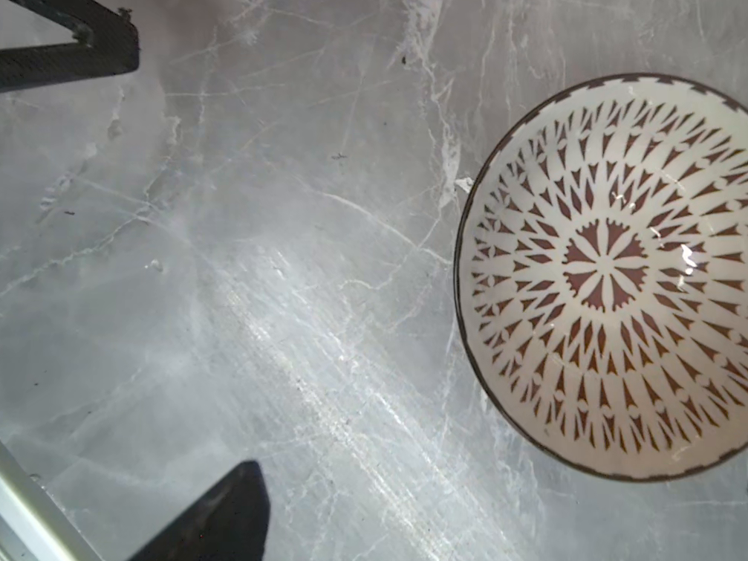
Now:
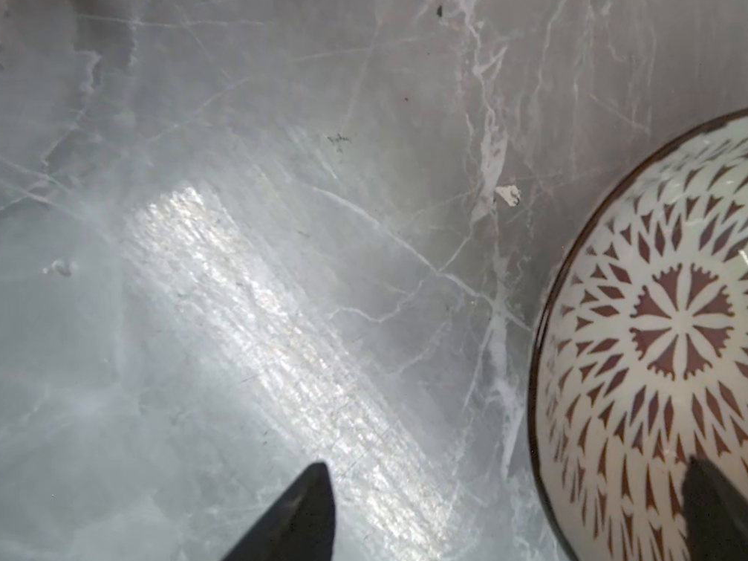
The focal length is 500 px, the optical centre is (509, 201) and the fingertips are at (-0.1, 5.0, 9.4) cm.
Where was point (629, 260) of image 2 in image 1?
[554, 218]
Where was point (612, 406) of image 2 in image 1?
[552, 331]
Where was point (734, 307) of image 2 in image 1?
[646, 250]
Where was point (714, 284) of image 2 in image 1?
[627, 233]
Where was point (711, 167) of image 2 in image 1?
[596, 136]
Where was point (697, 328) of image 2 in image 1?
[618, 269]
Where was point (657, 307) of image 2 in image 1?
[583, 254]
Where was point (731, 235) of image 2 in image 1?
[632, 192]
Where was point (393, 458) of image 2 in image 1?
[395, 397]
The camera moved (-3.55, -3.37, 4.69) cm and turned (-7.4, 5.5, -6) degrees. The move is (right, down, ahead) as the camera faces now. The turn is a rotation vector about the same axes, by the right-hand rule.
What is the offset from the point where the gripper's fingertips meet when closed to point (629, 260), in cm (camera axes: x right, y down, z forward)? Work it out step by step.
Same point in image 1: (554, 218)
Lens distortion: small
Without the rotation = (554, 218) rotated by (7.4, -5.5, 6) degrees = (507, 156)
Parallax in x = 507 − 629 = -122 px
Pixels from centre = 507 − 509 = -2 px
Depth = (focal length × move right − pixels from centre × move ahead) / parallax = (500 × (-3.55) − (-2) × 4.69) / (-122) = (-1775 − (-9.38)) / (-122) = -1765.62 / (-122) = 14.5 cm
Right of the camera = (x − centre x) × depth / focal length = (629 − 509) × 14.5 / 500 = 3.5 cm
Down from the camera = (y − centre y) × depth / focal length = (260 − 201) × 14.5 / 500 = 1.7 cm
Offset = (right, down, depth) − fingertips = (3.5, 1.7, 14.5) − (-0.1, 5.0, 9.4) = (3.6, -3.3, 5.1) cm
Would closing now pinch that exact spot? no
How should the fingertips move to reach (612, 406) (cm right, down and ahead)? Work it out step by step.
Same point in image 1: (552, 331)
Lens distortion: small
Without the rotation = (552, 331) rotated by (7.4, -5.5, 6) degrees = (493, 265)
Parallax in y = 265 − 406 = -141 px
Pixels from centre = 265 − 201 = 64 px
Depth = (focal length × move down − pixels from centre × move ahead) / parallax = (500 × (-3.37) − 64 × 4.69) / (-141) = (-1685 − 300.16) / (-141) = -1985.16 / (-141) = 14.1 cm
Right of the camera ≈ 2.9 cm
Down from the camera ≈ 5.4 cm
Offset = (right, down, depth) − fingertips = (2.9, 5.4, 14.1) − (-0.1, 5.0, 9.4) = (3.0, 0.4, 4.7) cm
Would closing now pinch that exact spot? no
